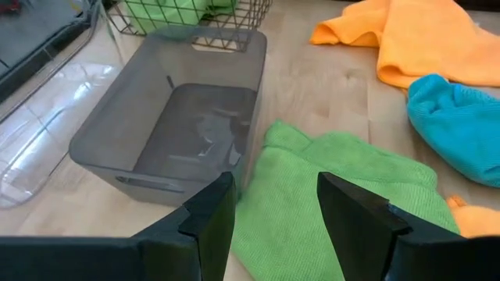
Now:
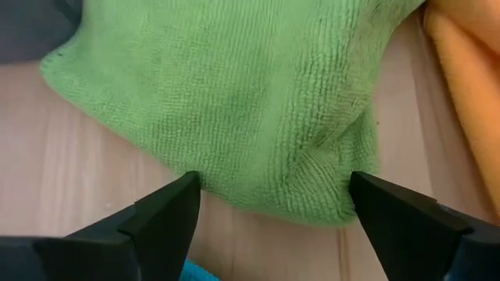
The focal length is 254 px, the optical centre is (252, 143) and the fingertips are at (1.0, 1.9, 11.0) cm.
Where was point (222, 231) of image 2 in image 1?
out of view
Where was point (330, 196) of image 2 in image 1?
out of view
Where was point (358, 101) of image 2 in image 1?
out of view
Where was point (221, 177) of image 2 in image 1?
out of view
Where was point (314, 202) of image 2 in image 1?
out of view
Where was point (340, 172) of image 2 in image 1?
out of view
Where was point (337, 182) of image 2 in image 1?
out of view
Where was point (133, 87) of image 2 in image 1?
[267, 249]
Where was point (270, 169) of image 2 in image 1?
out of view
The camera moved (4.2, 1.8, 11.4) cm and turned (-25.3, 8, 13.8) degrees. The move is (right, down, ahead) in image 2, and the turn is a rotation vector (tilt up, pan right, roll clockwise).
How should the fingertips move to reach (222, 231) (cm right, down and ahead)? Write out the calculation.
In image 1: out of view, so can't triangulate
Depth by eye ~ 11.9 cm
Right of the camera = (x - centre x) * depth / focal length = (222 - 252) * 11.9 / 254 = -1.4 cm
Down from the camera = (y - centre y) * depth / focal length = (231 - 143) * 11.9 / 254 = 4.1 cm
From the fingertips = (right, down, depth) - fingertips = (-1.4, 4.1, 11.9) - (1.0, 1.9, 11.0) = (-2.4, 2.2, 0.9) cm
Would closing now pinch that exact spot? no
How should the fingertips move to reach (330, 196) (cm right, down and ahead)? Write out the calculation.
In image 1: out of view, so can't triangulate
Depth by eye ~ 10.0 cm
Right of the camera = (x - centre x) * depth / focal length = (330 - 252) * 10.0 / 254 = 3.1 cm
Down from the camera = (y - centre y) * depth / focal length = (196 - 143) * 10.0 / 254 = 2.1 cm
From the fingertips = (right, down, depth) - fingertips = (3.1, 2.1, 10.0) - (1.0, 1.9, 11.0) = (2.1, 0.2, -1.0) cm
Would closing now pinch that exact spot? maybe
